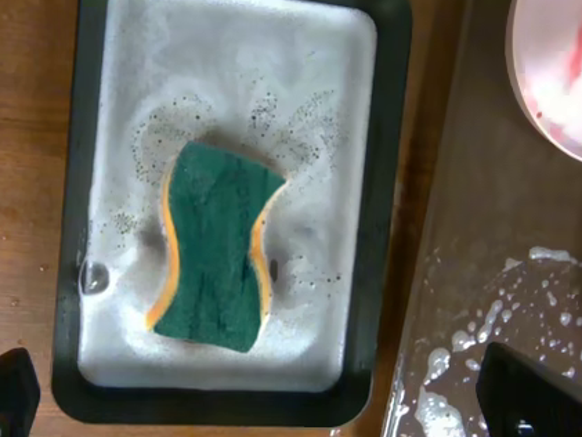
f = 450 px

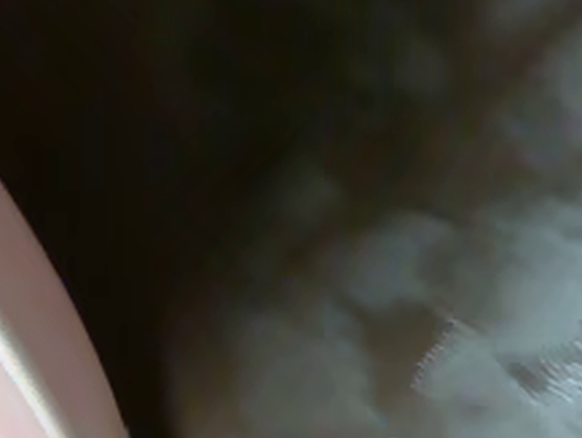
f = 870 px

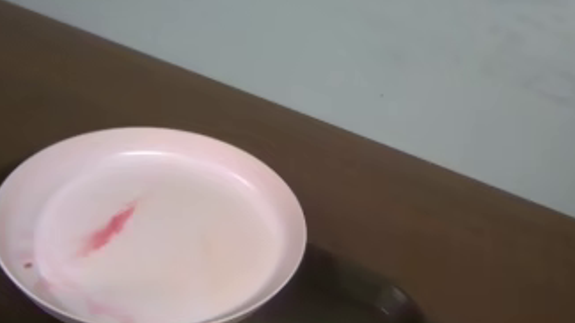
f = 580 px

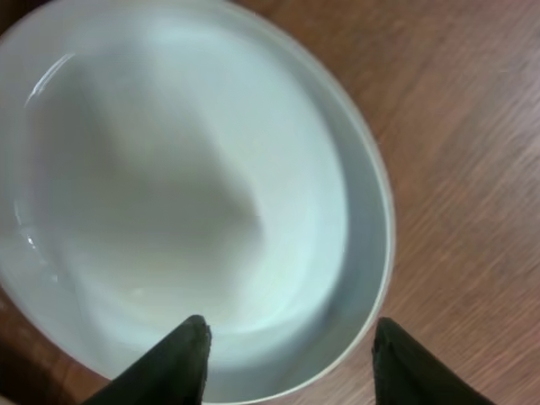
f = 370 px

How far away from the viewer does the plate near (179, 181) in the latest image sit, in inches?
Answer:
6.6in or so.
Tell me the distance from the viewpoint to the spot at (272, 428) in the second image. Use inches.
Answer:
3.6in, roughly.
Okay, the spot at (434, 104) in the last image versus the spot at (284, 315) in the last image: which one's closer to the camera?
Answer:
That would be the spot at (434, 104) in the last image.
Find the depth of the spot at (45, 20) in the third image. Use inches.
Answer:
I'd say 27.0in.
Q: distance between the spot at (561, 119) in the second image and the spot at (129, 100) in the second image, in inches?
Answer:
I get 1.4in.
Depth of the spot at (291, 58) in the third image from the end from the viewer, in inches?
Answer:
About 2.8in from the camera.
